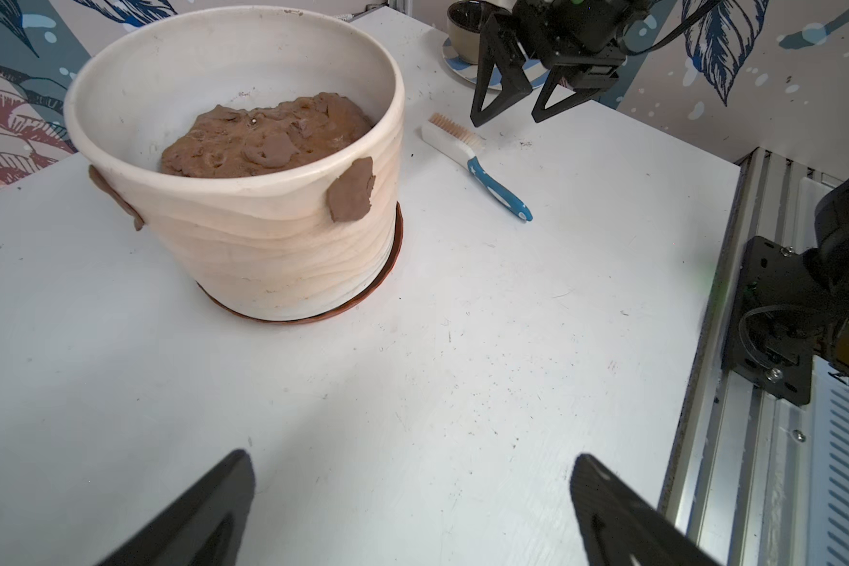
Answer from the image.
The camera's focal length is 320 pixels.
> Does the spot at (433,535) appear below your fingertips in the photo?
yes
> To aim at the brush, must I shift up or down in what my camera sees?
up
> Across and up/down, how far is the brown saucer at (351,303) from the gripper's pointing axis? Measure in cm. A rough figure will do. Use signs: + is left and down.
6, 7
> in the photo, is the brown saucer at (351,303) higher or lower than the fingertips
higher
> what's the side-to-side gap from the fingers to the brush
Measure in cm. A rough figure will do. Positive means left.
-4
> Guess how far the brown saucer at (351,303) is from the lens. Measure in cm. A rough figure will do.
30
